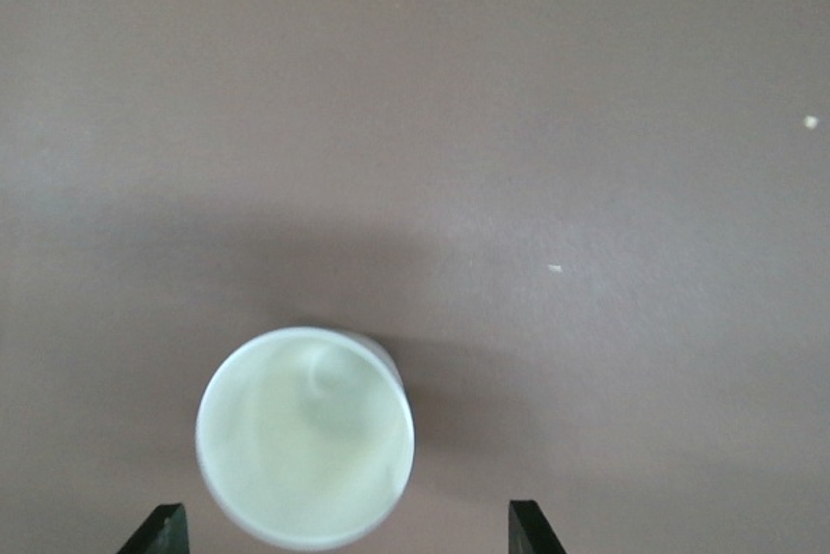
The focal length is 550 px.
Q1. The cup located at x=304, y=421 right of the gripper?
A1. no

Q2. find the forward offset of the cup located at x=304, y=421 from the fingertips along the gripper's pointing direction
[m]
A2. 0.107

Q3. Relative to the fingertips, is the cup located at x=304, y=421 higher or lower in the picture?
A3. higher

